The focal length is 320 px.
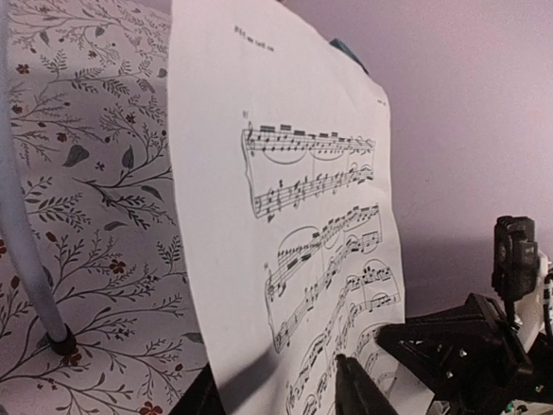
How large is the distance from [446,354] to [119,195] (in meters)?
0.31

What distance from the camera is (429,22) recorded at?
1.667ft

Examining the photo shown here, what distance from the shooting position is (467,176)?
1.709ft

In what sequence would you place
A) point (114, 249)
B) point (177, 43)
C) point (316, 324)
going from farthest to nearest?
1. point (114, 249)
2. point (316, 324)
3. point (177, 43)

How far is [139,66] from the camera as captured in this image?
1.299 feet

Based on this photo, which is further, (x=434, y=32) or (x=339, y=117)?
(x=434, y=32)

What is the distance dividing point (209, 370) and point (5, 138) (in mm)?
90

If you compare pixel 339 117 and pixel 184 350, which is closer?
pixel 339 117

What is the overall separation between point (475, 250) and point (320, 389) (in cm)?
53.3

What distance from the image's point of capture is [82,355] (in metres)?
0.19

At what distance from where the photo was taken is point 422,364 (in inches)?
7.88

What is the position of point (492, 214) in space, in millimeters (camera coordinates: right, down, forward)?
(400, 12, 504)

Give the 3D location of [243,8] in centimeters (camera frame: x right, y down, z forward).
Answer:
(-1.0, -5.7, 8.0)

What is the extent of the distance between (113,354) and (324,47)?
0.25 metres

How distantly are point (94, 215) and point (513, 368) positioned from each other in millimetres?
341

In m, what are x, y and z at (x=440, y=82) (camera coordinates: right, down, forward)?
(0.306, -0.235, 0.521)

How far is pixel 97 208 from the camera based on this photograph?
0.26 meters

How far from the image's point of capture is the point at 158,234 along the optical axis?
0.978 feet

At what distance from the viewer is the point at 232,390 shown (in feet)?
0.25

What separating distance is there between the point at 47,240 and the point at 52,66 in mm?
209

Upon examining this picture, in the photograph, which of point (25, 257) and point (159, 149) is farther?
point (159, 149)

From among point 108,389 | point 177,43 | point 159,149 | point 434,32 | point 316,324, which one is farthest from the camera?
point 434,32

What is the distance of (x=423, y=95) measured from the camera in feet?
1.78
